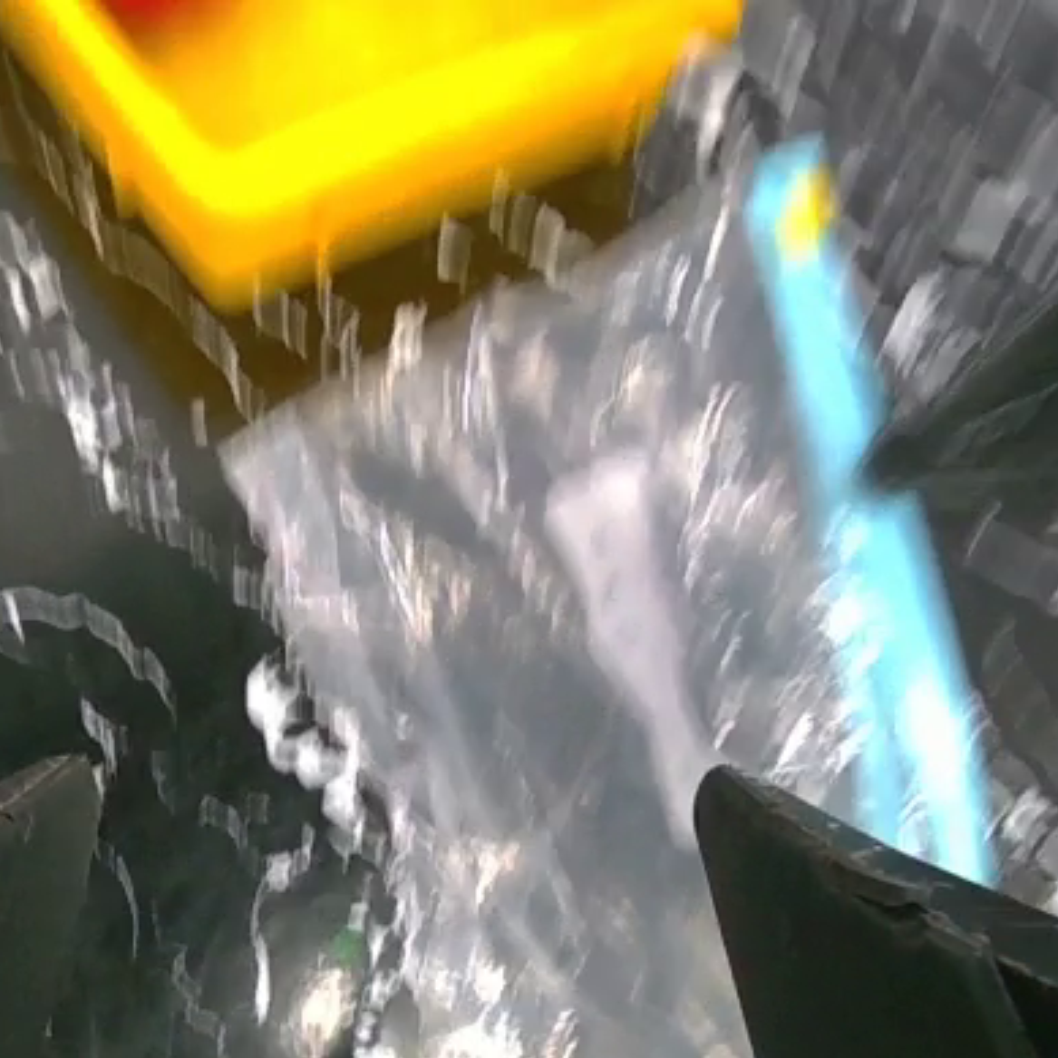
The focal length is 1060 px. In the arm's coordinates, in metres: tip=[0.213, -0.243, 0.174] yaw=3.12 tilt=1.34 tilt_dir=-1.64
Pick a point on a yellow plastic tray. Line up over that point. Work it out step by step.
Yellow plastic tray: at (237, 93)
Going straight down, the gripper lands at: (278, 991)
Gap right in the picture: about -0.041 m
Gap up in the picture: about 0.332 m
Picture right, in the arm's axes = (cos(yaw), sin(yaw)) = (cos(3.12), sin(3.12)) = (-1.000, 0.022)
Picture up, in the arm's axes = (-sin(yaw), cos(yaw)) = (-0.022, -1.000)
Move = gap right * picture right + gap up * picture up = -0.041 * (-1.000, 0.022) + 0.332 * (-0.022, -1.000) = (0.034, -0.333) m
Goal = tip + move = (0.213, -0.243) + (0.034, -0.333) = (0.247, -0.576) m
Distance to move = sqrt(0.034^2 + (-0.333)^2) = 0.335 m
Lined up to begin with (within 0.02 m)? 0.335 >= 0.02, so no
